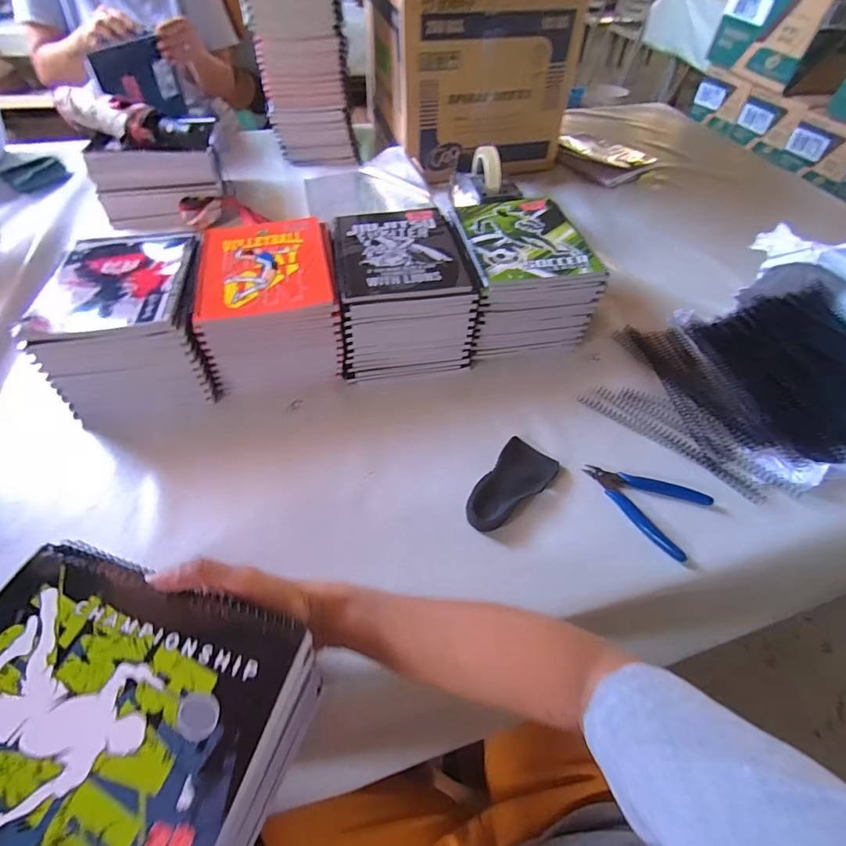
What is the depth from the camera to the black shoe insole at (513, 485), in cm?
46.7
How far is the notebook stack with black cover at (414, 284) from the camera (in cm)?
60.0
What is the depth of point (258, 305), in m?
0.52
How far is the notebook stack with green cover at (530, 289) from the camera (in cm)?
62.6
